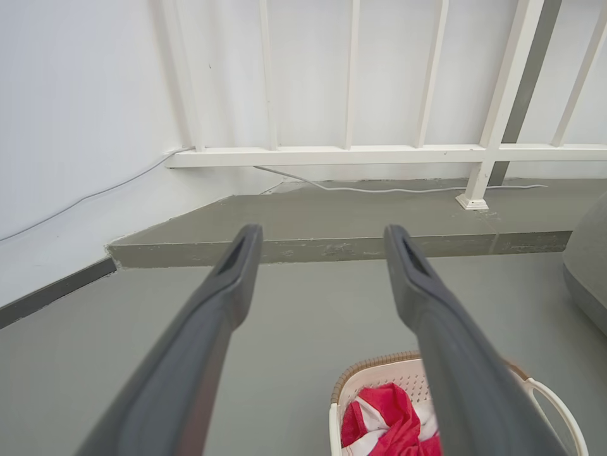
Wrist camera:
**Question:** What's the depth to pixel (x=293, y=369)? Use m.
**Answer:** I'd say 0.577 meters.

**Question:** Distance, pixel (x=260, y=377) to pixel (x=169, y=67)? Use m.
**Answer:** Approximately 0.682 meters.

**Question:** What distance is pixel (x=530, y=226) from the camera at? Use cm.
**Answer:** Approximately 81.3 centimeters.

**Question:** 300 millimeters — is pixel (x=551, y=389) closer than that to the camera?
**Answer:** no

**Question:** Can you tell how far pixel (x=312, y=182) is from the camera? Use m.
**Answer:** Pixel (x=312, y=182) sits about 1.013 meters away.

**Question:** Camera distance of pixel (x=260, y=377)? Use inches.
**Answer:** I'd say 22.3 inches.

